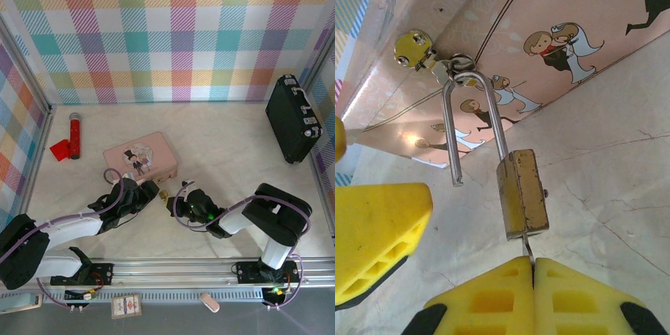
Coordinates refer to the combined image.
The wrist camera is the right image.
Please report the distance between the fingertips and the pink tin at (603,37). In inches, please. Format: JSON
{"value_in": 4}
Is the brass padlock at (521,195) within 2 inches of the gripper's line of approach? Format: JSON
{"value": true}
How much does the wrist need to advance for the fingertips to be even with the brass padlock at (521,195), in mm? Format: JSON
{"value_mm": 6}
